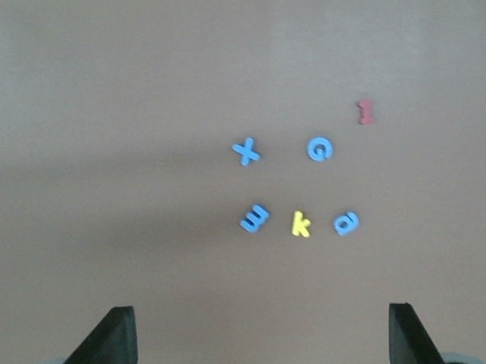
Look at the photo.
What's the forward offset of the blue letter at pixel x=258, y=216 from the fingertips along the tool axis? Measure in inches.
~16.9 in
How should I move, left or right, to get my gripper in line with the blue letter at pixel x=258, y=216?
left
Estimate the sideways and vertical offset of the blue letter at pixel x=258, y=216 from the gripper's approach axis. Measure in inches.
left by 1.2 in; down by 3.0 in
